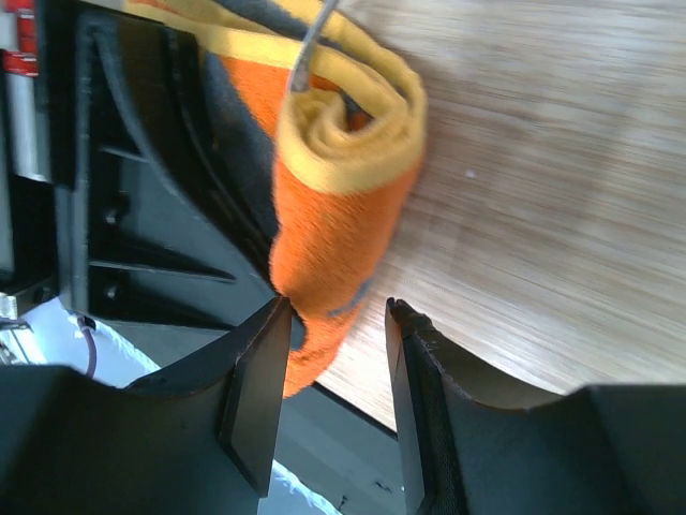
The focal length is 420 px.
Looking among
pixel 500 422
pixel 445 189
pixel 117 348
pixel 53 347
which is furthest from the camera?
pixel 53 347

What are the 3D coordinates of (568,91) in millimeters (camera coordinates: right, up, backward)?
(58, 43, -108)

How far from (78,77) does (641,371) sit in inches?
7.46

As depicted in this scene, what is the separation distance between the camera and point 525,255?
0.135 m

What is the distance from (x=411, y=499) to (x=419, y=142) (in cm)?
9.4

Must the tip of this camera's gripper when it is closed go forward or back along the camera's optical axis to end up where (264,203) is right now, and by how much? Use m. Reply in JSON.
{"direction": "forward", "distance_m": 0.040}

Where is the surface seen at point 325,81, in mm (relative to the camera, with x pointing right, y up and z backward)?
(-6, 56, -132)

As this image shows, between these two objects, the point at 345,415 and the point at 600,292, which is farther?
the point at 345,415

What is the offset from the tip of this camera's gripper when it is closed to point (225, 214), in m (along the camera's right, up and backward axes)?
(-0.040, 0.033, -0.001)

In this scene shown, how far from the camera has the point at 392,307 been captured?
13.7cm

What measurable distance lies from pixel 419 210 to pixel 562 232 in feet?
0.155

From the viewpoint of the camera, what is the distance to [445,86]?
0.126m

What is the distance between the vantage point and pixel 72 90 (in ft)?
0.388

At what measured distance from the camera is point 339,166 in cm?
11.4

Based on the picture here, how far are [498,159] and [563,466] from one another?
0.342ft

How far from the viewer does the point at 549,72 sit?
0.357 ft

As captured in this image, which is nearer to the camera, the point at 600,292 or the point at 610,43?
the point at 610,43

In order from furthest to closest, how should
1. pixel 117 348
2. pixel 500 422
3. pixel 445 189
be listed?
pixel 117 348 > pixel 445 189 > pixel 500 422

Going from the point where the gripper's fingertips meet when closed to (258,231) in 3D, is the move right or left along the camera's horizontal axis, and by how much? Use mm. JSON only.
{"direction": "left", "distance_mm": 31}

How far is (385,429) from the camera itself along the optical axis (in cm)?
22.5

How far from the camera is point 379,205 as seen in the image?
0.122 meters

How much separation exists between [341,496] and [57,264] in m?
0.233

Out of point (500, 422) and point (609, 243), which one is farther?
point (609, 243)

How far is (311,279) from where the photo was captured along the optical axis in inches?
5.40

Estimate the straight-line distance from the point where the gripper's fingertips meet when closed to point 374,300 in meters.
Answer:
0.040

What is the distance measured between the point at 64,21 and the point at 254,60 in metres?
0.058

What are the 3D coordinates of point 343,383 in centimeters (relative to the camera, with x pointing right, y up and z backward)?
(-0.1, -6.9, -22.8)
